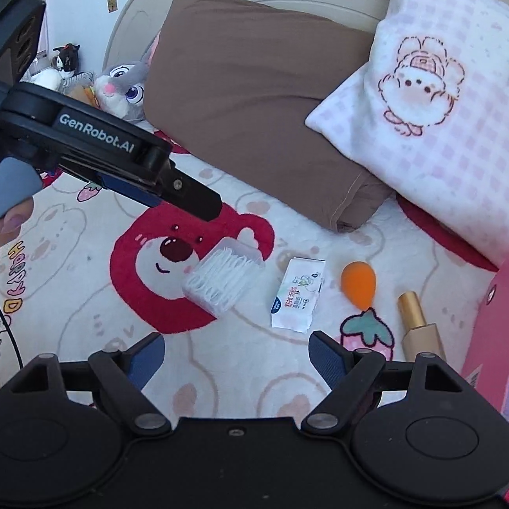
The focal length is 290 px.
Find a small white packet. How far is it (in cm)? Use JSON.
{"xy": [298, 292], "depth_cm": 30.5}
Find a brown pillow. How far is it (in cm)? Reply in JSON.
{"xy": [238, 74], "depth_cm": 41.8}
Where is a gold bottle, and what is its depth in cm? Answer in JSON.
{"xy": [420, 338], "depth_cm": 23.9}
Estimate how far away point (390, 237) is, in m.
0.345
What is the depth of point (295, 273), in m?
0.324
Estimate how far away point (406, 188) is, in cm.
30.2
